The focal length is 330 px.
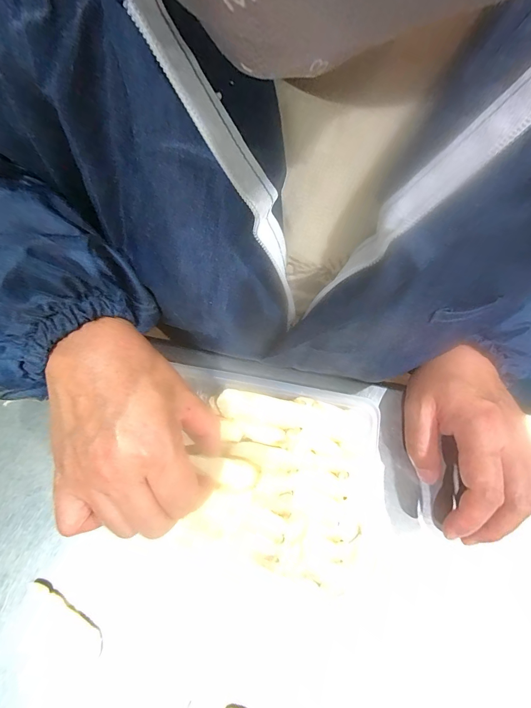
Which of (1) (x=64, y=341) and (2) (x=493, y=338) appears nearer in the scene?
(1) (x=64, y=341)

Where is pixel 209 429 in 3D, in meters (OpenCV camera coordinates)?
(-0.041, 0.055, 0.238)

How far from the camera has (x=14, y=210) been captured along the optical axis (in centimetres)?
22.3

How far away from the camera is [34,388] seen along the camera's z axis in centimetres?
21.7

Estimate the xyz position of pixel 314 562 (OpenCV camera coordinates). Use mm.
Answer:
(34, 145, 228)

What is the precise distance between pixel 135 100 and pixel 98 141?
0.031 m

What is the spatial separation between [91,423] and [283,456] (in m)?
0.137

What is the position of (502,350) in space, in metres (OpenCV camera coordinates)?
(0.199, -0.003, 0.276)

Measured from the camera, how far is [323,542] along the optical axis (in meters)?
0.234

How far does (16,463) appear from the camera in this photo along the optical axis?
10.96 inches

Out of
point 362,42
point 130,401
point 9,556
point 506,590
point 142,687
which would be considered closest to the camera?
point 362,42

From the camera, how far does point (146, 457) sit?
6.99 inches

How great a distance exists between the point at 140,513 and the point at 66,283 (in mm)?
140

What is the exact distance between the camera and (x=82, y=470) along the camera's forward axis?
185 millimetres

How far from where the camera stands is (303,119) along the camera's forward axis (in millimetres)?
145

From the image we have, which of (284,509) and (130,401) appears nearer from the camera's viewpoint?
(130,401)

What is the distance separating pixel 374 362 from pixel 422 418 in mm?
61

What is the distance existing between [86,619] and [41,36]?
0.339m

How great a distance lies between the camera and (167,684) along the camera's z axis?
0.222 metres

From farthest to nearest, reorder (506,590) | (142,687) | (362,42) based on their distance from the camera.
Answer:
1. (506,590)
2. (142,687)
3. (362,42)

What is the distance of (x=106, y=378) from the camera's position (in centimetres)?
18.7

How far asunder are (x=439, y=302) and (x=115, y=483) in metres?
0.213
